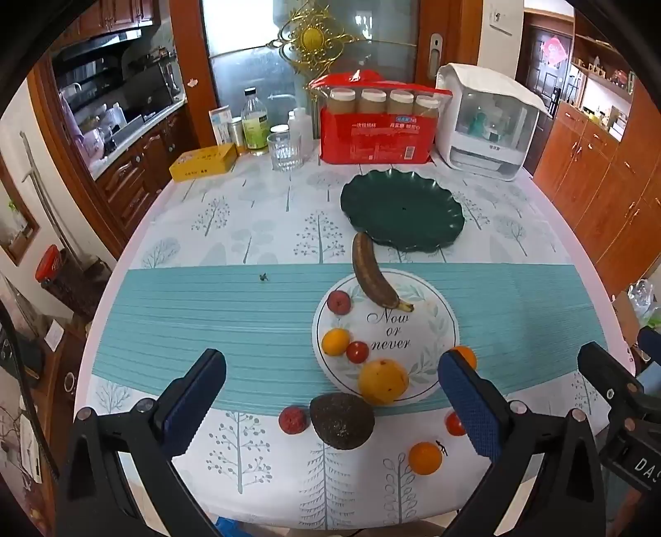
Q: Please determine whether the spot at column 490, row 239 is closer to the camera than the spot at column 294, row 401.
A: No.
Q: Depth to the spot at column 193, row 138, please. In millimetres, please. Leave out the unit.
A: 1790
Q: I want the one farther from the camera, the spot at column 175, row 112 or the spot at column 350, row 449.
A: spot at column 175, row 112
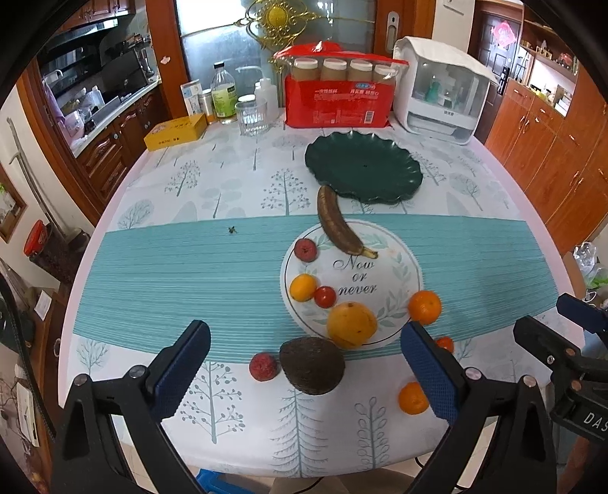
Q: Please determine whether the spot at column 142, row 110 is closer to the camera than the spot at column 404, row 378.
A: No.
Q: Depth to the spot at column 236, row 352, please. In millimetres, please. Leave out the unit.
A: 261
Q: I want the one farther from the camera, the spot at column 171, row 339 or the spot at column 174, row 91.
A: spot at column 174, row 91
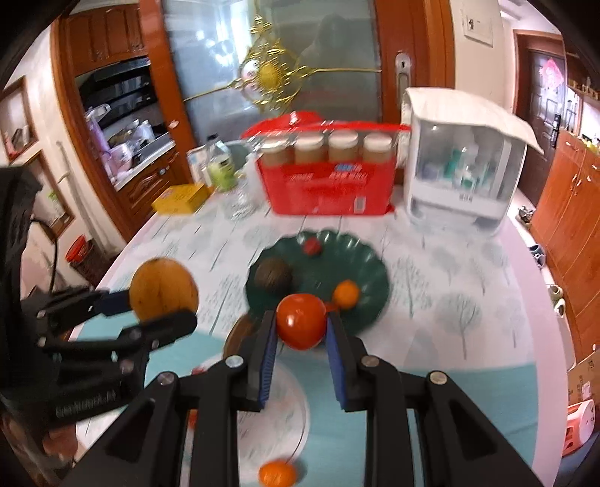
Q: Please determine whether the spot at column 165, row 147 is closer to the camera than the spot at column 378, row 354.
A: No.
Q: Depth to the spot at column 182, row 181, please. In millimetres, please. Leave out the unit.
A: 1658
Q: I want the one farther from the camera, the spot at column 270, row 247 or the spot at column 132, row 249.
A: spot at column 132, row 249
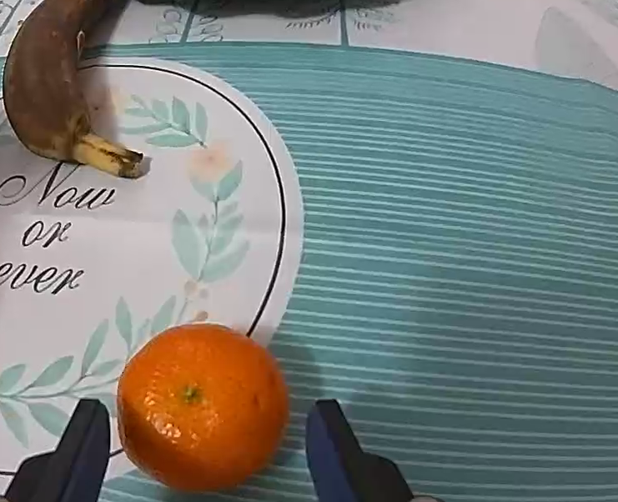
Q: Please determine whether the spot at column 374, row 302 is closer to the camera than the spot at column 348, row 116.
A: Yes.
Q: Depth to the spot at column 616, row 248, please. In millimetres, please. Leave out the unit.
A: 180
Q: I want the one farther from the camera, the spot at column 336, row 67 or the spot at column 94, row 469.
A: spot at column 336, row 67
